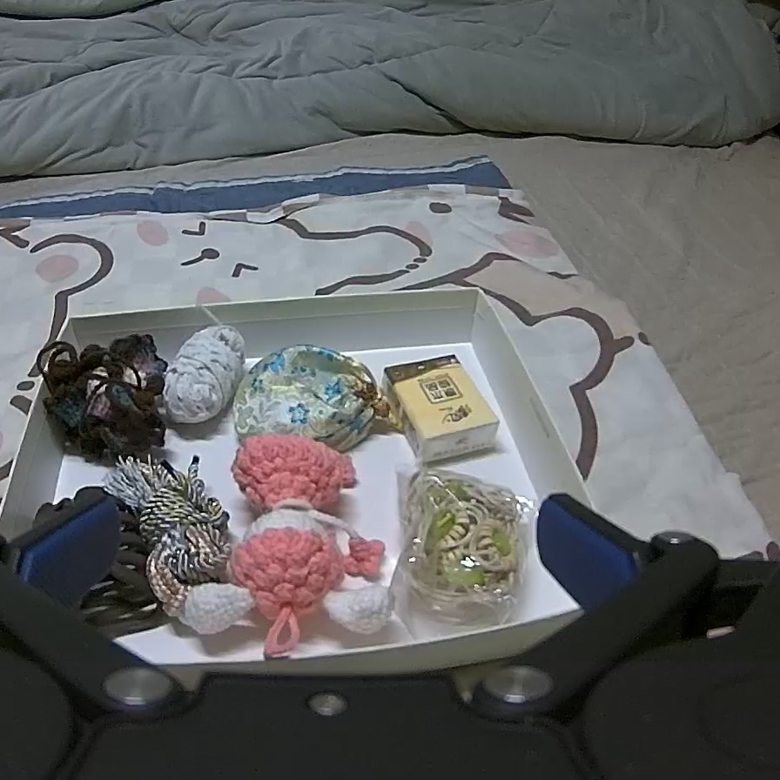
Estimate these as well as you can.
Is the measured width of the small yellow carton at (442, 413) below 0.04 m?
[A] No
[B] Yes
Answer: A
The spot occupied by the shallow white box at (385, 330) is where the small yellow carton at (442, 413) needs to end up; what move in the camera's left/right, up/down and forward/back directions gets it there?
[A] 0.03 m left, then 0.05 m down, then 0.09 m forward
[B] 0.03 m left, then 0.05 m up, then 0.09 m forward
[C] 0.03 m right, then 0.05 m down, then 0.09 m forward
[D] 0.03 m right, then 0.05 m up, then 0.09 m forward
Answer: B
